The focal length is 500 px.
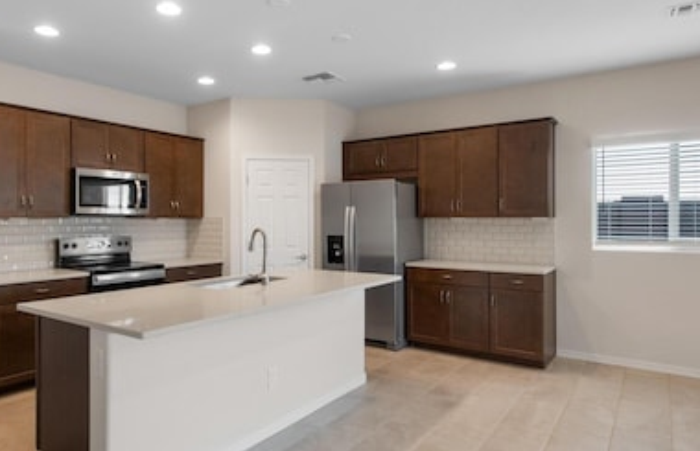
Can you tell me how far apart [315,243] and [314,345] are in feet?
7.37

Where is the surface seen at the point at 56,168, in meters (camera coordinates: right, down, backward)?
(-2.59, -0.50, -4.16)

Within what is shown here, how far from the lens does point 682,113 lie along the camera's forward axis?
4.57 m

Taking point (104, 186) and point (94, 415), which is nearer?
point (94, 415)

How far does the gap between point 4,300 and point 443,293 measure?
3.80 metres

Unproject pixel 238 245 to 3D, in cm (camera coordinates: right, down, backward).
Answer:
(-125, 22, -543)

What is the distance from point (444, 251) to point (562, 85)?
2.03 metres

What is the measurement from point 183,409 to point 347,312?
164 centimetres

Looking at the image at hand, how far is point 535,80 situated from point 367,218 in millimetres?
2123

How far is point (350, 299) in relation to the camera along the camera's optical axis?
13.0 feet

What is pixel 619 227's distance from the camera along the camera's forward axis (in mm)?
4950

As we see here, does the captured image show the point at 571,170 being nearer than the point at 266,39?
No

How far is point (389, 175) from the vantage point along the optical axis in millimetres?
5668

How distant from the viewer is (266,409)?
3.09 m

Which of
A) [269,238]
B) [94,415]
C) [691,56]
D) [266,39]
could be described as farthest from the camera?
[269,238]

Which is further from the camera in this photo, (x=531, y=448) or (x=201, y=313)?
(x=531, y=448)

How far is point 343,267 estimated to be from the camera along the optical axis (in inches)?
214

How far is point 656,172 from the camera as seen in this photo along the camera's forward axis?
188 inches

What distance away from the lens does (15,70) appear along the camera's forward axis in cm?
417

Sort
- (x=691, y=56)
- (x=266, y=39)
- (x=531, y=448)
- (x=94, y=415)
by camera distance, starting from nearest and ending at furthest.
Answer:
(x=94, y=415)
(x=531, y=448)
(x=266, y=39)
(x=691, y=56)

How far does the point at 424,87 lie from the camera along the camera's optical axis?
5305 millimetres

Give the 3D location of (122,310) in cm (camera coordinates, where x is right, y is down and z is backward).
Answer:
(-110, 40, -231)

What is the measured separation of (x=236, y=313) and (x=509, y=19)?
2.73 metres
